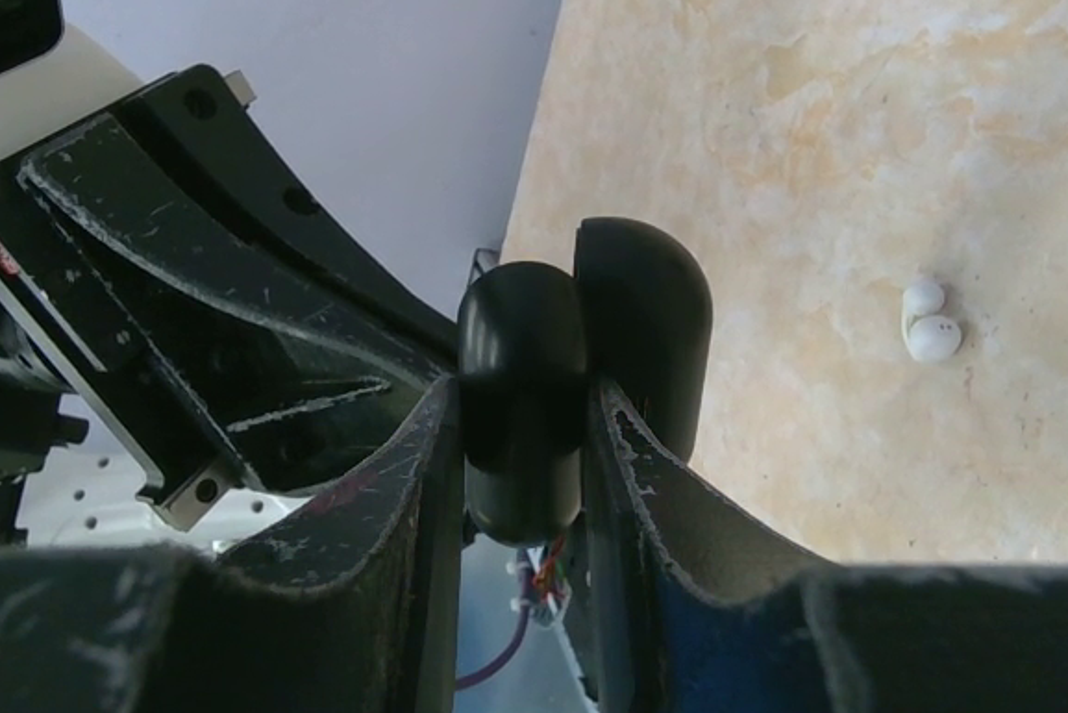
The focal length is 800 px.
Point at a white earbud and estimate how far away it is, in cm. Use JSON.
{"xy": [930, 332], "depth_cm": 26.4}
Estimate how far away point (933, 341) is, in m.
0.26
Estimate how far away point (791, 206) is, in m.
0.36
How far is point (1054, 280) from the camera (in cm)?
23.9
